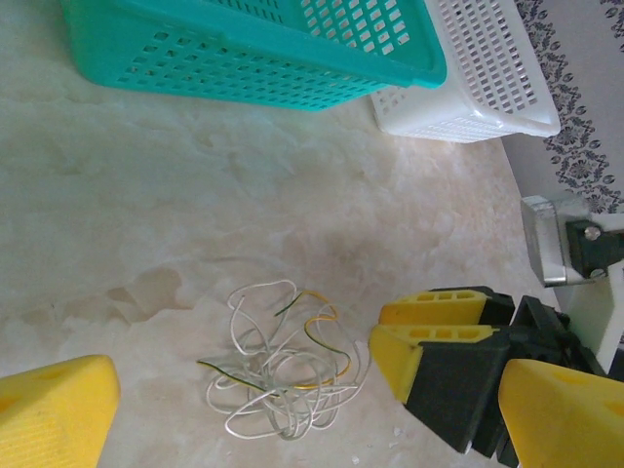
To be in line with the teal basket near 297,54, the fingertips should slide 0.5 cm left.
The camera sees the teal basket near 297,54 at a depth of 17.9 cm.
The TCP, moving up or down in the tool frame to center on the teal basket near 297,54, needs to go 7.0 cm up.
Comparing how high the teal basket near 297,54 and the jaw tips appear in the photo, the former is higher.
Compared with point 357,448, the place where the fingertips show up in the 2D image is higher.
